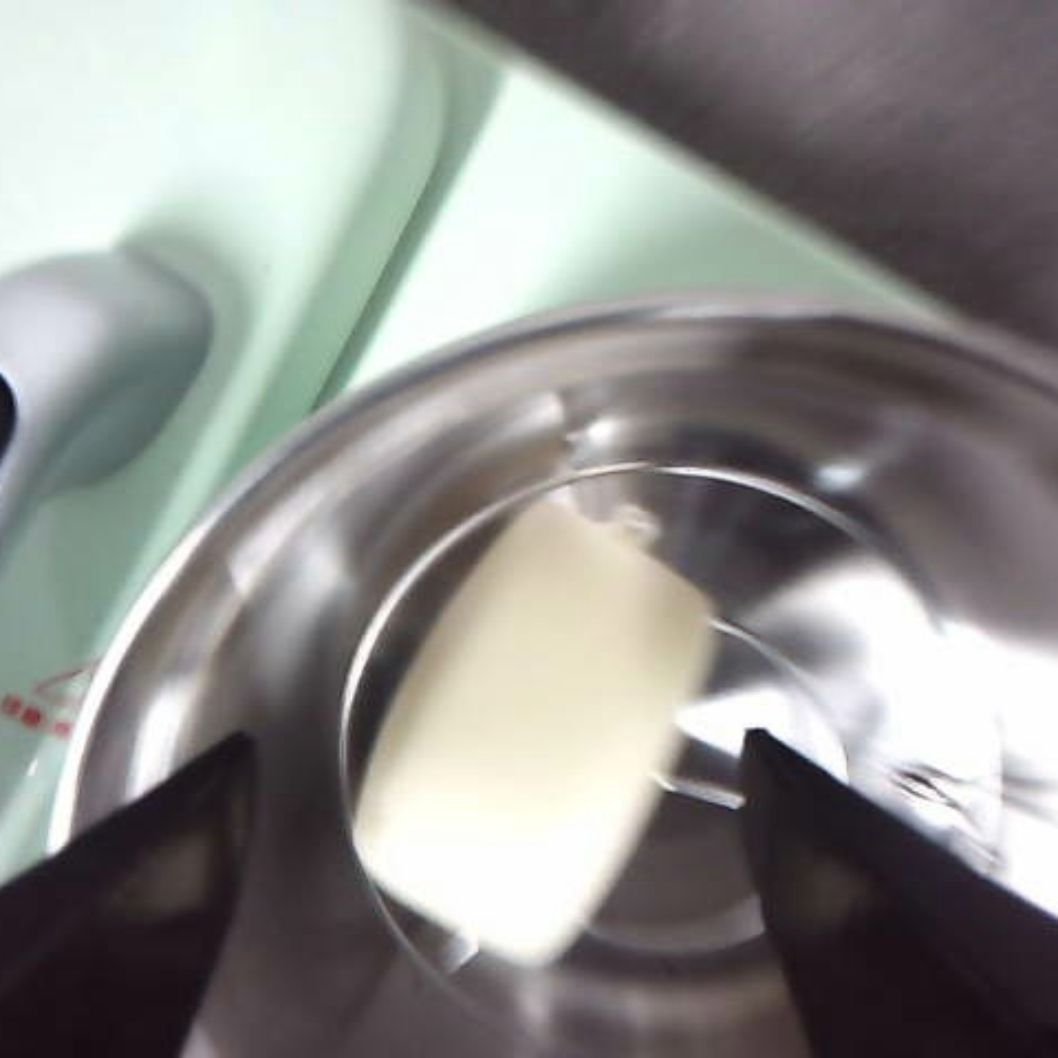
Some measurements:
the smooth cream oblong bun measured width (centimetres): 3.7
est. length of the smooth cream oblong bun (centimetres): 6.1
